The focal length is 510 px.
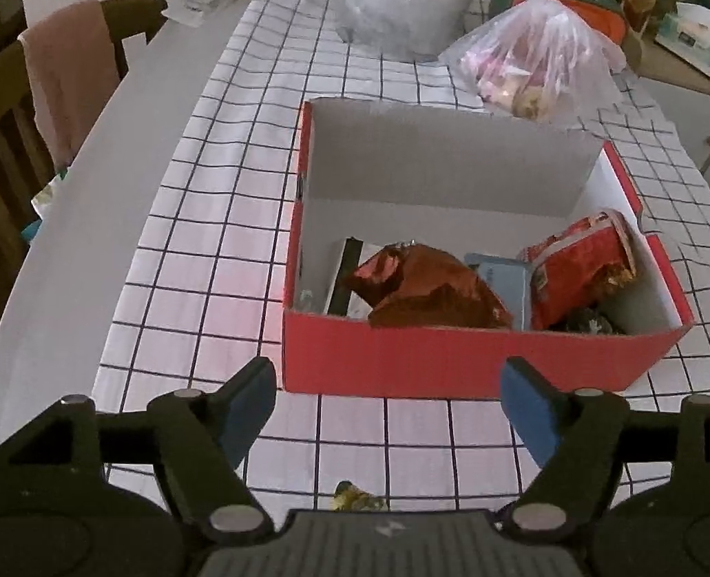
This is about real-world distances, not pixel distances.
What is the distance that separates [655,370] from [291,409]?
1.040 feet

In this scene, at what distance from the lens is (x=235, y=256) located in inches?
16.97

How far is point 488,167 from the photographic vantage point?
455mm

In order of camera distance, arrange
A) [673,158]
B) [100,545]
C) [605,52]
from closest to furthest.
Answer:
[100,545] → [605,52] → [673,158]

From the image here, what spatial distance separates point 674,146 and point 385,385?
0.598 metres

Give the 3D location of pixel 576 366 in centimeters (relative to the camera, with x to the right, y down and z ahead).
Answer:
(15.1, 5.6, 32.9)

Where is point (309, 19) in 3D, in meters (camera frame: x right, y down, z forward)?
(-0.075, -0.411, 0.715)

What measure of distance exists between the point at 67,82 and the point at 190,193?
1.368 feet

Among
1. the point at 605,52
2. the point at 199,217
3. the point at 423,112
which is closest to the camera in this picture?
the point at 423,112

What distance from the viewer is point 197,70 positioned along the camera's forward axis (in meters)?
0.605

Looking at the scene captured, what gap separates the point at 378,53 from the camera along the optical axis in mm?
670

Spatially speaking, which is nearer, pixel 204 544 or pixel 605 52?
pixel 204 544

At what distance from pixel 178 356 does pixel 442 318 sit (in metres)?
0.203

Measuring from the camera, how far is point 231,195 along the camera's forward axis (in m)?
0.473

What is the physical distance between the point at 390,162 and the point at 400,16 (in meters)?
0.297

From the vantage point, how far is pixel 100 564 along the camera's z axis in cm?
5.0

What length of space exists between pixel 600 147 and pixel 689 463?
43.4cm

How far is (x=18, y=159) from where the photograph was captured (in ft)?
2.272

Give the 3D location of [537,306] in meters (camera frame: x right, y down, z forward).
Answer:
(0.147, 0.016, 0.399)

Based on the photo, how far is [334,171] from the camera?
457 millimetres

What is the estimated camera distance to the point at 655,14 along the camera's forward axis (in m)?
0.825

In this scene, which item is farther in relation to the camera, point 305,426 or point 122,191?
point 122,191

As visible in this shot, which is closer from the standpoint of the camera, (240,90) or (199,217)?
(199,217)
